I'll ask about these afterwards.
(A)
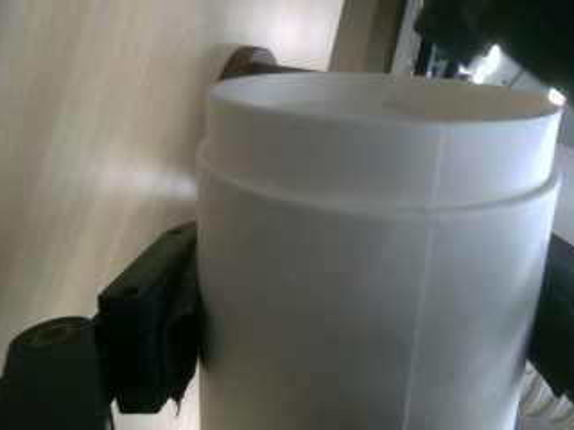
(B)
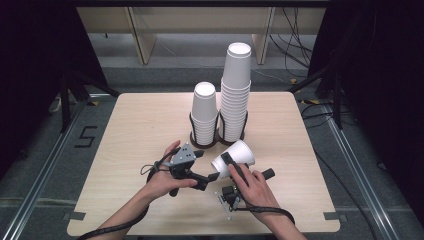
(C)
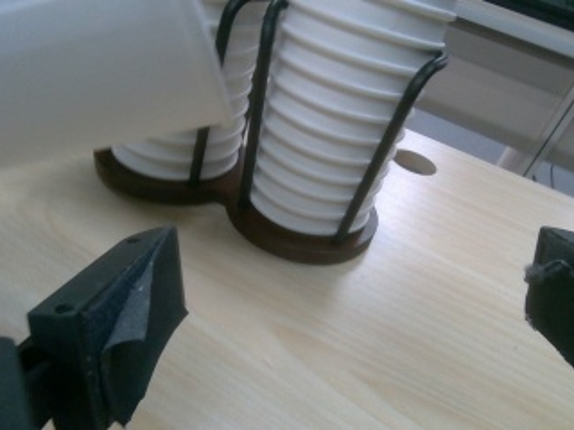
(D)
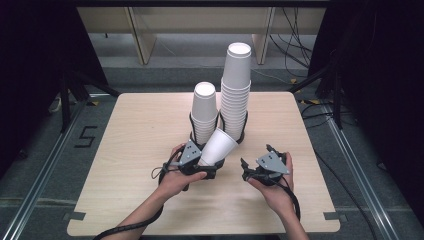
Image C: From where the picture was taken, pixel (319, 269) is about 24 cm away.
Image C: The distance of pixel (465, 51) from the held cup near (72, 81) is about 156 cm.
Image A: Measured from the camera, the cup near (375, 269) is 5 cm away.
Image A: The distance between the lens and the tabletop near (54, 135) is 13 cm.
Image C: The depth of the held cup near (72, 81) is 11 cm.
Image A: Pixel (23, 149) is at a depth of 12 cm.
